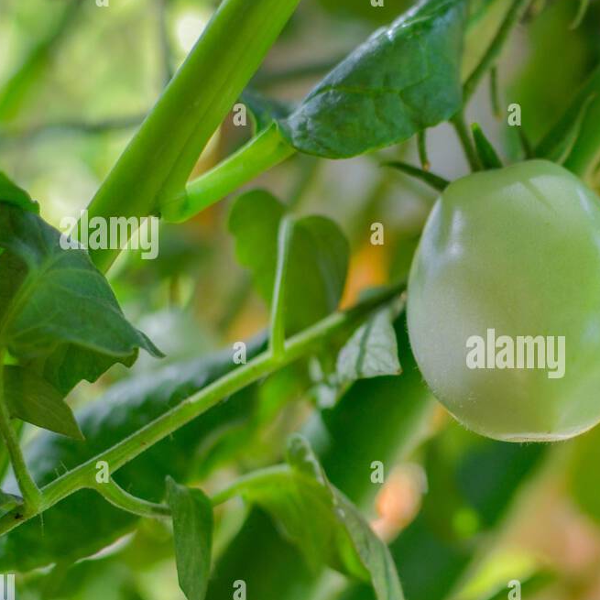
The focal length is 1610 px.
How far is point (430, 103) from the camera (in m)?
0.340
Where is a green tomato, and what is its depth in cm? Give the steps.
Location: (526, 304)
Opposite edges: (507, 169), (544, 438)
Size in the image = sqrt((544 - 507)^2 + (438 - 169)^2) = 272 px
Physical size ≈ 5.8 cm
Distance = focal length * physical size / size in the image = 1610 * 5.8 / 272 = 34.3 cm
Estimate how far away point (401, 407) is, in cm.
45.4
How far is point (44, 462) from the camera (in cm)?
40.7
